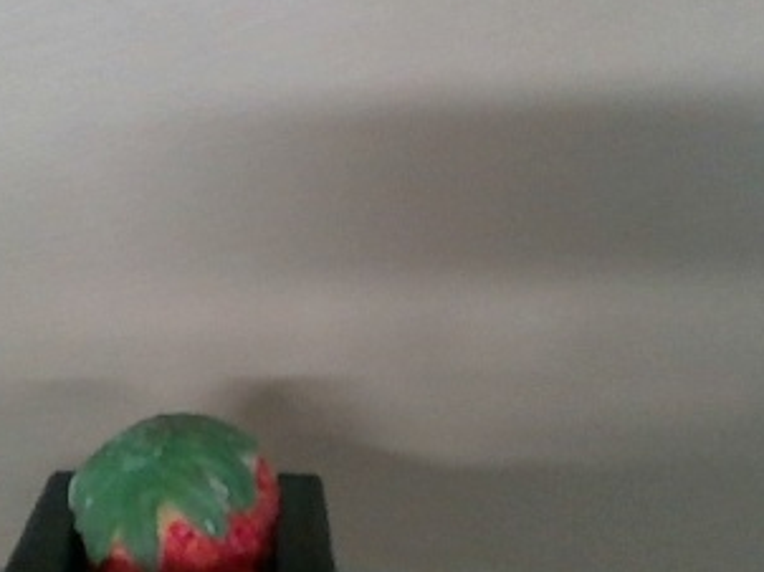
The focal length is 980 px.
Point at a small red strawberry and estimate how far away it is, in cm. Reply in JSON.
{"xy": [178, 502], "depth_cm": 12.4}
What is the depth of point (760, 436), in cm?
16.4
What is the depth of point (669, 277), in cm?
16.2
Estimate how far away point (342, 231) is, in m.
0.168
